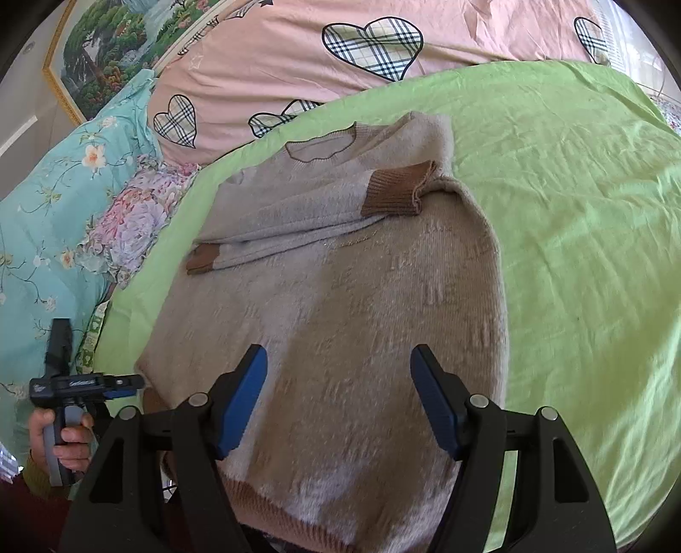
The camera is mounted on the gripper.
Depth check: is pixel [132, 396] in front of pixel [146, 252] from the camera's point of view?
Yes.
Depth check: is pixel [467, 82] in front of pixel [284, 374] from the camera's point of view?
No.
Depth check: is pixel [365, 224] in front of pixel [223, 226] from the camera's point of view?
Yes.
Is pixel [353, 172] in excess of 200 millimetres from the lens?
Yes.
